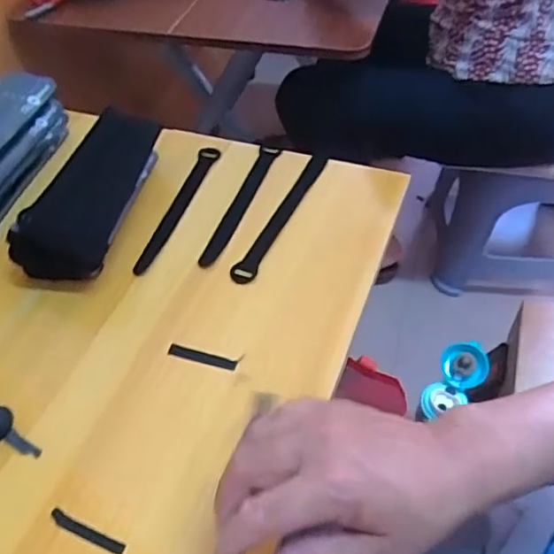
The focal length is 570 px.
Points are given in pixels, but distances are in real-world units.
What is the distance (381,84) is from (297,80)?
128mm

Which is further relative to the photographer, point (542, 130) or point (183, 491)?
point (542, 130)

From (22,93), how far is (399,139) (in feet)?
1.78

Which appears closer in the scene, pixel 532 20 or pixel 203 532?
pixel 203 532

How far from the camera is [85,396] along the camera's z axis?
0.46 metres

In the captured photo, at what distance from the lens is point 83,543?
1.264 ft

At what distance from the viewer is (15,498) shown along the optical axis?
406 millimetres

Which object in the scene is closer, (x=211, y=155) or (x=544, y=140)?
(x=211, y=155)

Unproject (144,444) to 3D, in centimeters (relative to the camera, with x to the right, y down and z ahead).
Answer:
(-10.1, 12.8, 43.3)

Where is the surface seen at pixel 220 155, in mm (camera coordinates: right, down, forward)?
(-65, -141, 655)

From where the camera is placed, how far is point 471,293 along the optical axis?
112.8cm

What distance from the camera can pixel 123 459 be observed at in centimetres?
42.6

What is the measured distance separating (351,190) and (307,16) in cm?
38.5

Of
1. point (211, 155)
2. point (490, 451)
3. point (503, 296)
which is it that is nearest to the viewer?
point (490, 451)

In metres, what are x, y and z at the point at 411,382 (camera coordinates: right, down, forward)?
(0.295, 0.231, 1.234)

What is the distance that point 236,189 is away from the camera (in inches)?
24.51

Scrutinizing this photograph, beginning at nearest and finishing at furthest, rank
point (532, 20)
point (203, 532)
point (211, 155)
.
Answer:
point (203, 532) → point (211, 155) → point (532, 20)

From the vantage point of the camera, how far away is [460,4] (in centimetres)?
79.6

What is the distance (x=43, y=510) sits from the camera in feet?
1.31

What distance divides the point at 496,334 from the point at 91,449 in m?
0.95

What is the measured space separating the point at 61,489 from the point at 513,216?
927mm

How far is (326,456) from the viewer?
0.29m
